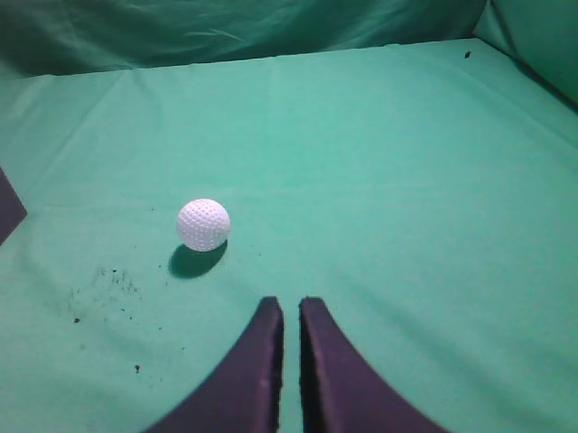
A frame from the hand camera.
Operator: Does the extended centerline of the gripper come within 4 cm of the golf ball?
Robot: nope
Operator: How much more forward travel do the fingers need to be level with the golf ball in cm? Just the number.
Robot: 19.0
